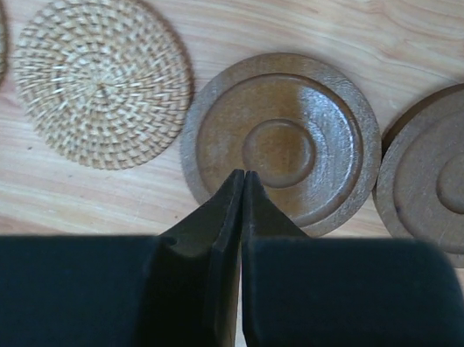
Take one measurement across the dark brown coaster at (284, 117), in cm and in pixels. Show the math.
Actual size ≈ 10.8 cm
Edge pixels: (189, 111), (378, 166)
Size in pixels = √((378 - 189)² + (166 - 111)²) = 197 px
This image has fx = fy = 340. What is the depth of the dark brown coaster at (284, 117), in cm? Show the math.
Distance = focal length · actual size / size in pixels = 340 · 10.8 / 197 = 18.6 cm
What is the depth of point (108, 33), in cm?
17.8
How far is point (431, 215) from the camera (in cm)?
19.4
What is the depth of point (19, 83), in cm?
18.8
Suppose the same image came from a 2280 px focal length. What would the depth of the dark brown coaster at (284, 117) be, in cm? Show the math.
Distance = focal length · actual size / size in pixels = 2280 · 10.8 / 197 = 125.0 cm
